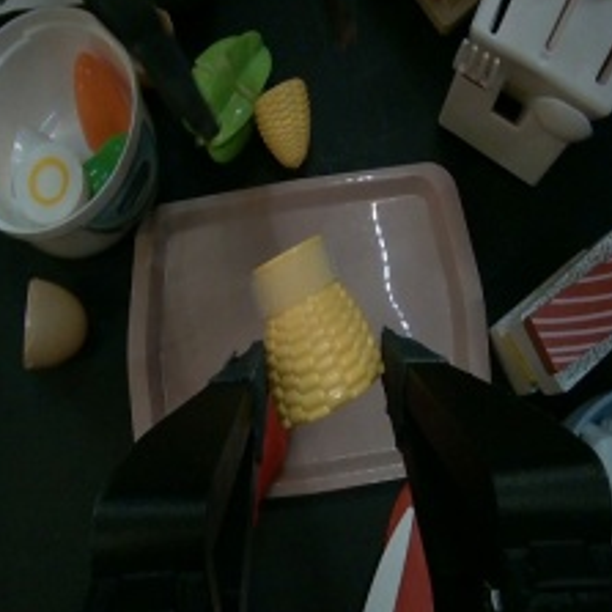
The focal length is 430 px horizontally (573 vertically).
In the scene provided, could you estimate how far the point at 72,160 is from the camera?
0.260 m

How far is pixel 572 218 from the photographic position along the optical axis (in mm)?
304

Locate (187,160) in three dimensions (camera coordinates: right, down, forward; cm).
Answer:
(-8.9, -8.2, 32.3)

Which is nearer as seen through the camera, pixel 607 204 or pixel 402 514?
pixel 402 514

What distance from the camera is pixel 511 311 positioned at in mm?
271

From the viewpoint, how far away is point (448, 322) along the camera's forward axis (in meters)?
0.289

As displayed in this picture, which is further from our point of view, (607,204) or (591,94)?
(607,204)

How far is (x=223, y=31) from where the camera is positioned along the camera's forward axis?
348mm

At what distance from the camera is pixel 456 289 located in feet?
0.936

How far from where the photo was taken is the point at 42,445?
0.924ft

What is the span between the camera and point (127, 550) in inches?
2.36

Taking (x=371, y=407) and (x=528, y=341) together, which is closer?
(x=528, y=341)

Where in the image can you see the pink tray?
[198,286]

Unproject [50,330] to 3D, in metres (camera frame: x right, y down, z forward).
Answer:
(-0.157, 0.011, 0.262)

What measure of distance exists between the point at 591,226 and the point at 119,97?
0.330 m

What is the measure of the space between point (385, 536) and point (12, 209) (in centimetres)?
28.2

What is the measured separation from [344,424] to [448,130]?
0.179 m

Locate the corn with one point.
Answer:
(316,349)

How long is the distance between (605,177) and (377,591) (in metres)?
0.268
